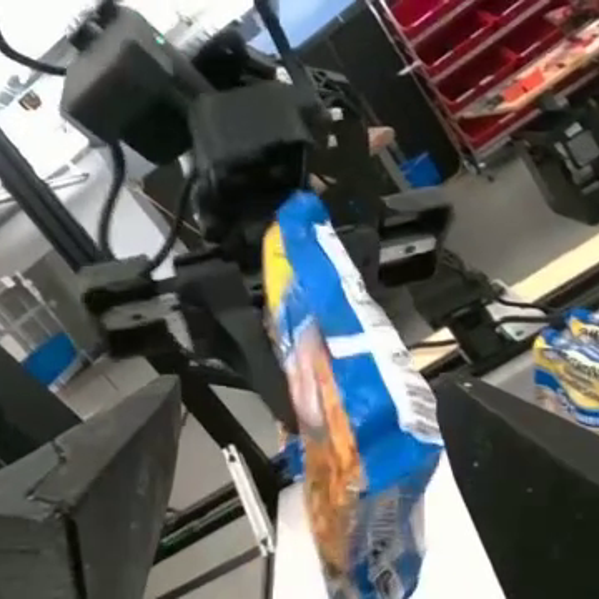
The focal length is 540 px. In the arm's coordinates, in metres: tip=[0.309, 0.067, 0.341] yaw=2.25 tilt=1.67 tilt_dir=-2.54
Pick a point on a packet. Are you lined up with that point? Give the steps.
Packet: at (353, 400)
Where the gripper would land, going straight down: (363, 462)
Error right in the picture ~ 0.005 m
Error up in the picture ~ 0.010 m
Picture right, in the arm's axes = (cos(yaw), sin(yaw)) = (cos(2.25), sin(2.25)) = (-0.628, 0.778)
Picture up, in the arm's axes = (-sin(yaw), cos(yaw)) = (-0.778, -0.628)
Move = error right * picture right + error up * picture up = 0.005 * (-0.628, 0.778) + 0.010 * (-0.778, -0.628) = (-0.011, -0.002) m
Target = tip + move = (0.309, 0.067) + (-0.011, -0.002) = (0.298, 0.065) m
Length of the move = sqrt((-0.011)**2 + (-0.002)**2) = 0.011 m
Lined up (within 0.02 m)? 0.011 < 0.02, so yes
